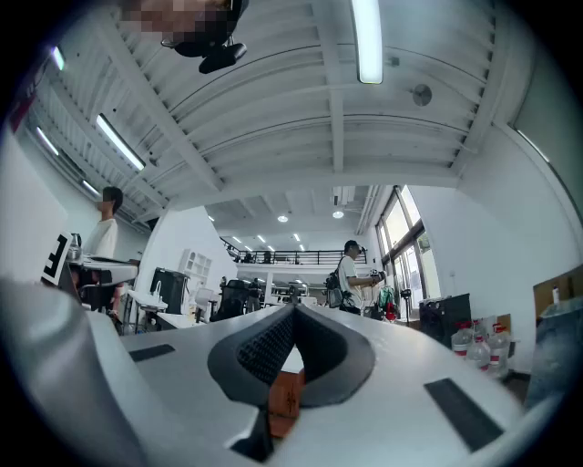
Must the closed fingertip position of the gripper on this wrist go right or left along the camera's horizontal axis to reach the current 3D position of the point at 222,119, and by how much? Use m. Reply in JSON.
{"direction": "left", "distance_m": 0.884}

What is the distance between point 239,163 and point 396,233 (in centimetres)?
547.7

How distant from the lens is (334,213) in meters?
6.779

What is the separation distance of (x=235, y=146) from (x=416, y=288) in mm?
5400

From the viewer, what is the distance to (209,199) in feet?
7.616

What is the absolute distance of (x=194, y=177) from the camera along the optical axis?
210.8 centimetres

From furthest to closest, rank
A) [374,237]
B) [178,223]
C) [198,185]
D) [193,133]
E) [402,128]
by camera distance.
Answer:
[374,237]
[178,223]
[198,185]
[193,133]
[402,128]

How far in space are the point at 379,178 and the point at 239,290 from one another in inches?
120.82

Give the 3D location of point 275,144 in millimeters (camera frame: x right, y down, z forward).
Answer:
(-258, -1185, 1623)

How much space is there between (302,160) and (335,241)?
6.291 m

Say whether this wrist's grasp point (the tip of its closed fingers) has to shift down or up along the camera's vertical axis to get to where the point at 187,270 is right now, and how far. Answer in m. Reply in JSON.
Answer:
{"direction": "down", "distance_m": 1.039}

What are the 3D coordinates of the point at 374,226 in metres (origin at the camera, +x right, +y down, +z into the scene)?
(4.177, -0.404, 6.637)

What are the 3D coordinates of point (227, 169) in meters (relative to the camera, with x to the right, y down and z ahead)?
(-1.108, -1.065, 1.997)

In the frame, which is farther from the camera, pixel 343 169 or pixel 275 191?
pixel 275 191

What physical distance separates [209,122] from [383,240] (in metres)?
7.124

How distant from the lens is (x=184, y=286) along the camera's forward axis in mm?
2400

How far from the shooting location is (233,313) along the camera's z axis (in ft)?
7.347

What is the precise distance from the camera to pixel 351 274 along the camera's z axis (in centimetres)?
154.7

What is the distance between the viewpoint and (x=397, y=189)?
13.532 feet

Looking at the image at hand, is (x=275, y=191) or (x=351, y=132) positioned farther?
(x=275, y=191)

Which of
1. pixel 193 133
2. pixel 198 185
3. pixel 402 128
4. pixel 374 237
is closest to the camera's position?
pixel 402 128

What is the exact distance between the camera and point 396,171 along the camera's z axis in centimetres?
157.2

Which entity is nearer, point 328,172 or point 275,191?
point 328,172

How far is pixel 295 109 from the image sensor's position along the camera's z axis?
1.222m

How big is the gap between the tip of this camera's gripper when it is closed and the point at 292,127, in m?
1.865

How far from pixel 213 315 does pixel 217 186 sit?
2213 mm

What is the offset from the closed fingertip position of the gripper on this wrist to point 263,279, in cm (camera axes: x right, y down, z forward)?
(-170.4, 241.2, 710.4)
